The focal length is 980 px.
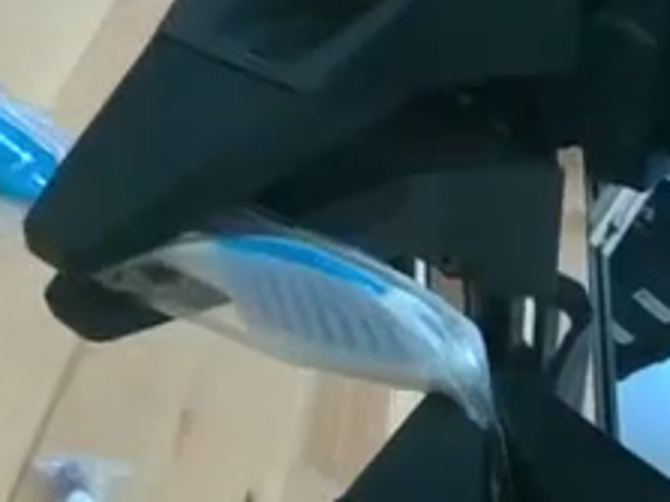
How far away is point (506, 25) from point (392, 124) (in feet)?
0.082

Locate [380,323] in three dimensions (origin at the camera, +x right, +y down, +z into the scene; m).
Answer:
(0.005, 0.008, 0.109)

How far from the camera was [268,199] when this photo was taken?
0.451 feet

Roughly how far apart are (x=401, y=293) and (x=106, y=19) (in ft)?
1.079

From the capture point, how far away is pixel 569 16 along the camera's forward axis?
0.139 metres

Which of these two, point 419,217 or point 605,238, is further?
point 605,238

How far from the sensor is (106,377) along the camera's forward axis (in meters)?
0.324

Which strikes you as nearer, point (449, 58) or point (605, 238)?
point (449, 58)

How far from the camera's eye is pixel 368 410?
1.314 ft

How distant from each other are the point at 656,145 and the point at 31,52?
27.0 centimetres

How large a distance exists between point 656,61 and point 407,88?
4.8 centimetres

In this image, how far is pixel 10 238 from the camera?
0.326m

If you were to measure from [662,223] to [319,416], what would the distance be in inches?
17.09

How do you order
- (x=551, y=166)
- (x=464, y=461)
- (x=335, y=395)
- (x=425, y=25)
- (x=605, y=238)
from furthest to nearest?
1. (x=605, y=238)
2. (x=335, y=395)
3. (x=551, y=166)
4. (x=425, y=25)
5. (x=464, y=461)

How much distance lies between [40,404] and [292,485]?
0.098 meters

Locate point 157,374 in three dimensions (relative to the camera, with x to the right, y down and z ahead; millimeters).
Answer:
(-60, 42, 339)

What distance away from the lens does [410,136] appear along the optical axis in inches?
6.05

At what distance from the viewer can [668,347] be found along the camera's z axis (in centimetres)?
80.3

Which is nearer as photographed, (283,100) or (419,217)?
(283,100)

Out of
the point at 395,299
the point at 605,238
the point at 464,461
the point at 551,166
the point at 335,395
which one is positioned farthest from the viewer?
the point at 605,238

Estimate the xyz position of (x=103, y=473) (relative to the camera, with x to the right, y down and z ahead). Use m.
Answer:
(-0.071, 0.069, 0.307)

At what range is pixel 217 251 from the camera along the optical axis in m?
0.121

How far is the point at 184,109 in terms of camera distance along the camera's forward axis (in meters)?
0.128
